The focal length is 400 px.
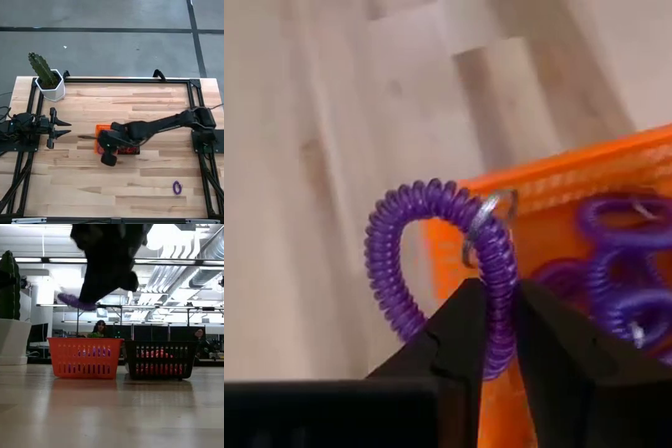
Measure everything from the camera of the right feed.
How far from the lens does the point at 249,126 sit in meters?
0.26

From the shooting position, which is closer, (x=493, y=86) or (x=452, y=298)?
(x=452, y=298)

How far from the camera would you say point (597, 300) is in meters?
0.18

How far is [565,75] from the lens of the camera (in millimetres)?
235

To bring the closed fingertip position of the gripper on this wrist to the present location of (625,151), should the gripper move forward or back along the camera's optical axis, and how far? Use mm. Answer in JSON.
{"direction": "forward", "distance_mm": 65}

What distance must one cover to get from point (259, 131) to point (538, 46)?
17.9 centimetres

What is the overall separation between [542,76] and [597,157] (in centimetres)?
8.7

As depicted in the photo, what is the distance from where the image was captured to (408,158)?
9.39 inches

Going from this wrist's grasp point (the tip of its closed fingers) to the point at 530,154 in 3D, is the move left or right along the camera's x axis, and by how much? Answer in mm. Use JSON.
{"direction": "right", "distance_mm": 33}

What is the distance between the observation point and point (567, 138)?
22.8 cm

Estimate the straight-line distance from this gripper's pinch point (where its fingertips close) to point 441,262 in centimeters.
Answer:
6.4

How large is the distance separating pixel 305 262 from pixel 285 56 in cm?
13.5

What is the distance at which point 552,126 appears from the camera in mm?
231

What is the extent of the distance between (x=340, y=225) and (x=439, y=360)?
185mm

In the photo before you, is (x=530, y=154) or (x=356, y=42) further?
(x=356, y=42)

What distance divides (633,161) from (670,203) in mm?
32

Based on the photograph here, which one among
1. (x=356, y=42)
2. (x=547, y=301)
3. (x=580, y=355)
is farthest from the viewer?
(x=356, y=42)

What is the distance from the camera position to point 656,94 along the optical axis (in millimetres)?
226

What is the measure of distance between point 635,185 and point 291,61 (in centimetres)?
22.1

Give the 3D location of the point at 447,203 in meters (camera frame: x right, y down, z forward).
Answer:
(0.000, -0.005, 0.104)

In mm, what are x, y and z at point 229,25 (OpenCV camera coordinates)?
(-146, -133, 274)

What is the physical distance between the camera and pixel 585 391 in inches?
2.29

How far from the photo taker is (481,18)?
250mm

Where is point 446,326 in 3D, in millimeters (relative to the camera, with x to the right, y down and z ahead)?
(0, 19, 76)

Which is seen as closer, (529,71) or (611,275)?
(611,275)

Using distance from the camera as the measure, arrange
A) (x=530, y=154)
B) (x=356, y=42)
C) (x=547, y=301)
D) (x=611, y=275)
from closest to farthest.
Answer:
(x=547, y=301), (x=611, y=275), (x=530, y=154), (x=356, y=42)

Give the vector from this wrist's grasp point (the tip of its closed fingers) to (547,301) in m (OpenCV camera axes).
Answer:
(0.007, -0.002, -0.020)
